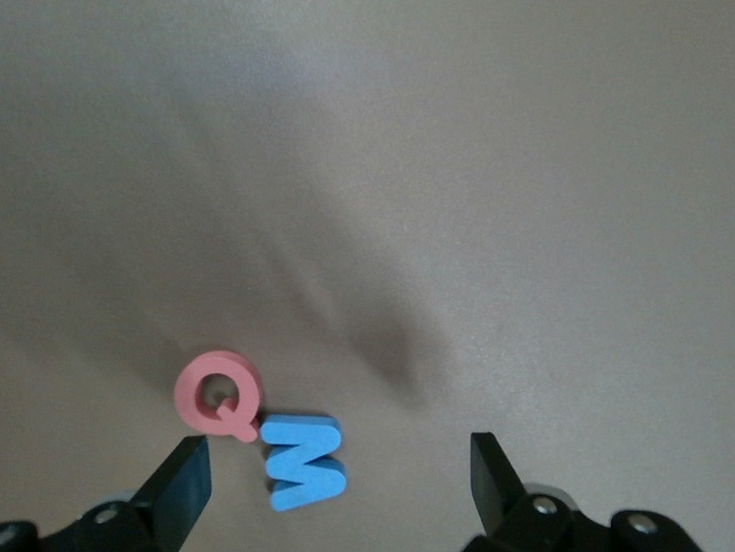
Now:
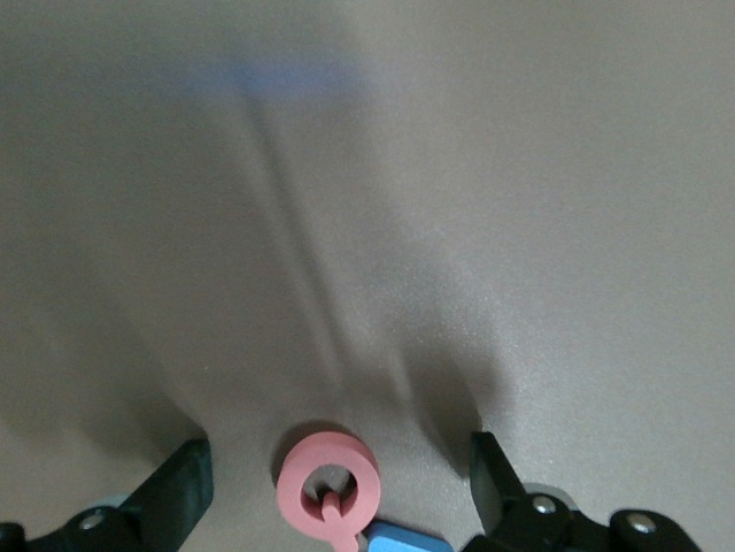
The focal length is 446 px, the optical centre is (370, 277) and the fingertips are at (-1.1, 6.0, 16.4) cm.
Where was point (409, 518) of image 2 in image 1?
[297, 405]
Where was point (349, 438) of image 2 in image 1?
[231, 354]
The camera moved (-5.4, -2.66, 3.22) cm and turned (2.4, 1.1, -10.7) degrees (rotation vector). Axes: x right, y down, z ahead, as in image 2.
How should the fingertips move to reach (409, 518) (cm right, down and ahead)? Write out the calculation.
Match in image 1: (297, 405)
Lens distortion: small
Corrected for the turn = (297, 405) rotated by (-2.4, -1.1, 10.7) degrees = (263, 409)
Shift in x = 263 - 409 = -146 px
Pixels from centre = 263 - 370 = -107 px
Depth = (focal length × move right - pixels from centre × move ahead) / shift = (446 × (-5.4) - (-107) × 3.22) / (-146) = (-2408.4 - (-344.54)) / (-146) = -2063.86 / (-146) = 14.1 cm
Right of the camera = (x - centre x) × depth / focal length = (409 - 370) × 14.1 / 446 = 1.2 cm
Down from the camera = (y - centre y) × depth / focal length = (518 - 277) × 14.1 / 446 = 7.6 cm
From the fingertips = (right, down, depth) - fingertips = (1.2, 7.6, 14.1) - (-1.1, 6.0, 16.4) = (2.3, 1.6, -2.3) cm
Would the fingertips close on that exact spot? maybe
